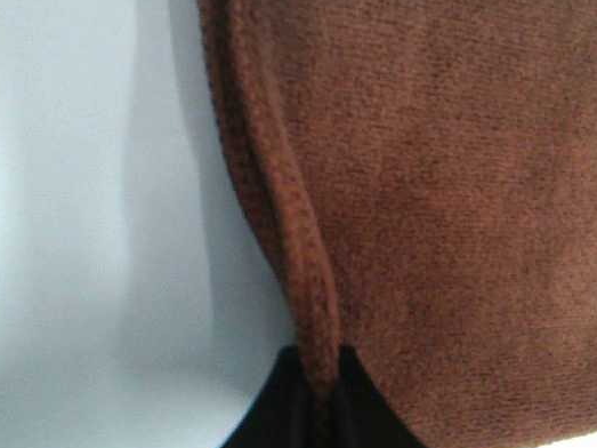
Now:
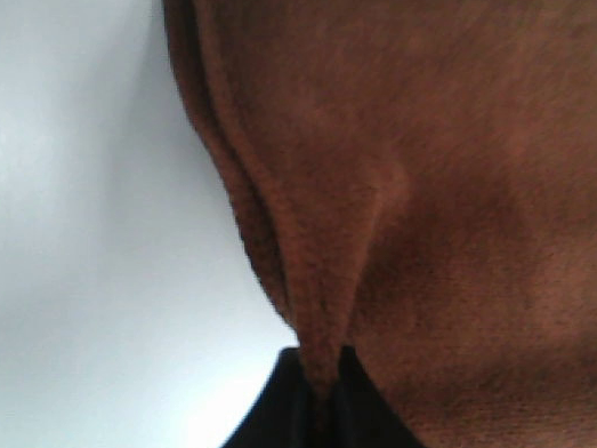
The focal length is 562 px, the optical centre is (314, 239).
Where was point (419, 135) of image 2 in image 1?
out of view
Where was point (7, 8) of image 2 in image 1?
out of view
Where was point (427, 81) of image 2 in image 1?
out of view
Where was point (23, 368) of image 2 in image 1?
out of view
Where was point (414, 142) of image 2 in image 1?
out of view
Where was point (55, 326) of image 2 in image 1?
out of view
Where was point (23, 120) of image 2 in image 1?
out of view
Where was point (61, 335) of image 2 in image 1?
out of view
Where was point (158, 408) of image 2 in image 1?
out of view
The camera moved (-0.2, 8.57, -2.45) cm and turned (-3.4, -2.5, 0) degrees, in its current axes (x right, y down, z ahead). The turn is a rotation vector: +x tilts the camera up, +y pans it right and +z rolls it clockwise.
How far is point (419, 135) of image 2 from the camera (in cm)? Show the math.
Same point in image 1: out of view, so can't triangulate
Depth ≈ 16.1 cm
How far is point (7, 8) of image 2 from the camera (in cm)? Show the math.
Same point in image 1: out of view, so can't triangulate
Depth ≈ 12.7 cm
